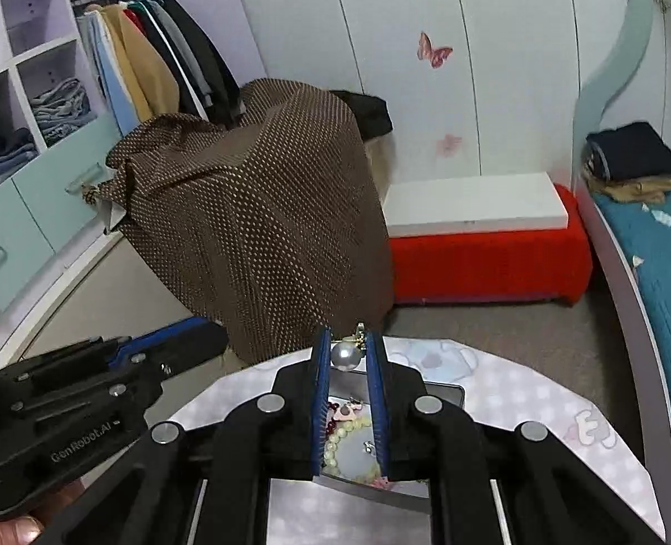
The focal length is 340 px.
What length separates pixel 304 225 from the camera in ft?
2.314

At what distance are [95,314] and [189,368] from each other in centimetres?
76.1

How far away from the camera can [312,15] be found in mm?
945

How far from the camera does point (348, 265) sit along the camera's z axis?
0.874m

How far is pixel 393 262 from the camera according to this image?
1.126m

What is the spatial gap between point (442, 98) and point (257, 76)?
2.226 feet

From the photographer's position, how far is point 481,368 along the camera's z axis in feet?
1.021

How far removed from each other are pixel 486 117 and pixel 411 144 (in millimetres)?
304

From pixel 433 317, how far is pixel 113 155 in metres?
1.188

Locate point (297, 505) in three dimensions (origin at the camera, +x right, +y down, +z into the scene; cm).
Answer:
(-3.5, 21.1, 25.9)

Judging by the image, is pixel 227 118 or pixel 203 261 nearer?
pixel 203 261

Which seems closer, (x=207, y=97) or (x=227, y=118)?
(x=207, y=97)

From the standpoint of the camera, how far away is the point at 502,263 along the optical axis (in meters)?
1.011

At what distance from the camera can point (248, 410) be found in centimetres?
7.8

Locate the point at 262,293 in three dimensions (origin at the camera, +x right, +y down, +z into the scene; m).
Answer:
(-0.152, 0.044, 0.709)

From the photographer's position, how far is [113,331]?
2.425 ft

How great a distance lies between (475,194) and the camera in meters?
1.099

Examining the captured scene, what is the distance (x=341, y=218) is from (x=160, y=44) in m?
0.816

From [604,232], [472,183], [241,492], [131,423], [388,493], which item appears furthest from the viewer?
[472,183]

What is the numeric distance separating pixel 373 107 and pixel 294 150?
1.489 ft

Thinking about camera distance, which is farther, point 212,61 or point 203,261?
point 212,61

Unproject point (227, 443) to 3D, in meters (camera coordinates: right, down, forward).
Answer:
(-0.024, 0.038, 0.066)

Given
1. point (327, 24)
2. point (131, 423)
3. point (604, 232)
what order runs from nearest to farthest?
1. point (131, 423)
2. point (604, 232)
3. point (327, 24)
